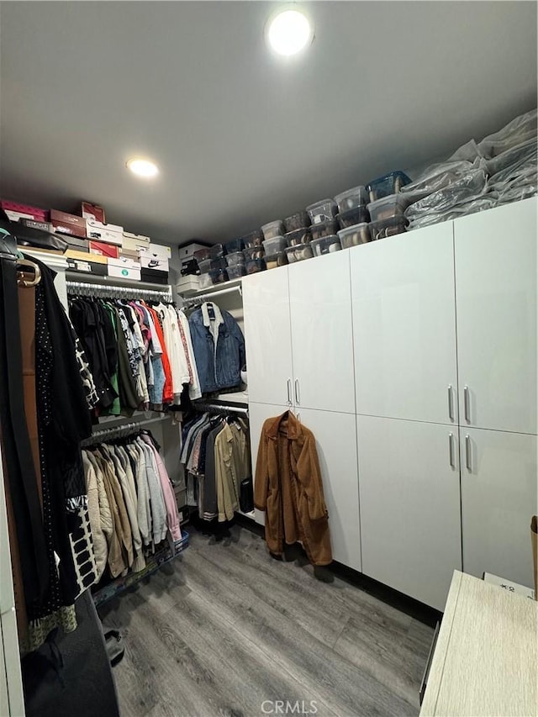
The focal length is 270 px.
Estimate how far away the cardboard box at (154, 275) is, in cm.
223.6
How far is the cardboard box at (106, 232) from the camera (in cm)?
196.1
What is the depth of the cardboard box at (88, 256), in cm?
183.8
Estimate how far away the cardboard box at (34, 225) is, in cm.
161.5
